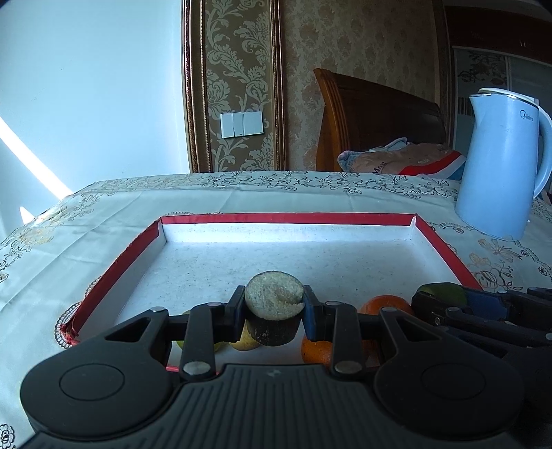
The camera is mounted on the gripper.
the red-rimmed shallow box near x=286, y=218 distance from viewpoint	29 cm
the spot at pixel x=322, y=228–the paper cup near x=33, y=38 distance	not in this picture
the spot at pixel x=479, y=299 depth	13 cm
